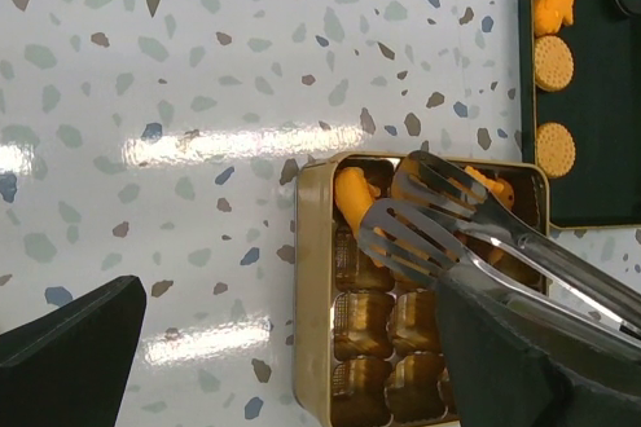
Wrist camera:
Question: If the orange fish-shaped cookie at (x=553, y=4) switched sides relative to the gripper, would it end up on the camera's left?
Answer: Yes

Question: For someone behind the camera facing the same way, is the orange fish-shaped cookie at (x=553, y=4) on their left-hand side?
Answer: No

